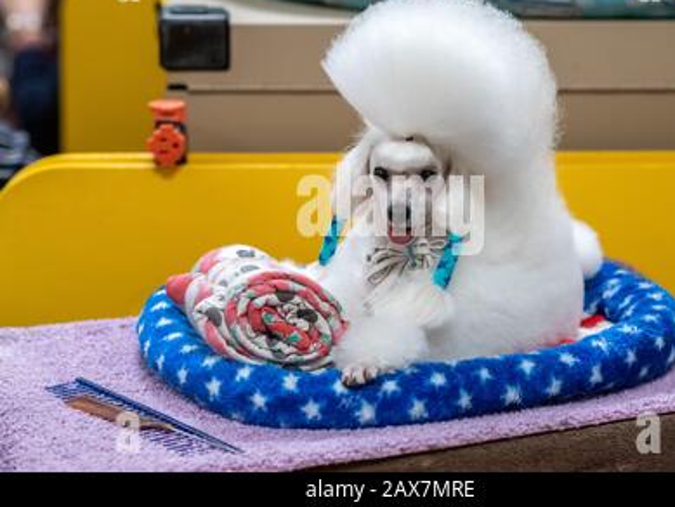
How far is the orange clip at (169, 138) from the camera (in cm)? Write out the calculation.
Endpoints: (167, 98), (167, 169)
True span ≈ 6.8 cm
Span in pixels = 169 − 98 = 71 px
Focal length ≈ 2430 px
Depth = focal length × true span / span in pixels = 2430 × 6.8 / 71 = 232.7 cm
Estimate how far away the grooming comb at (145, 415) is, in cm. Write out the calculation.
Endpoints: (65, 382), (234, 453)
True span ≈ 15.3 cm
Span in pixels = √((234 − 65)² + (453 − 382)²) = 183 px
Depth = focal length × true span / span in pixels = 2430 × 15.3 / 183 = 203.2 cm
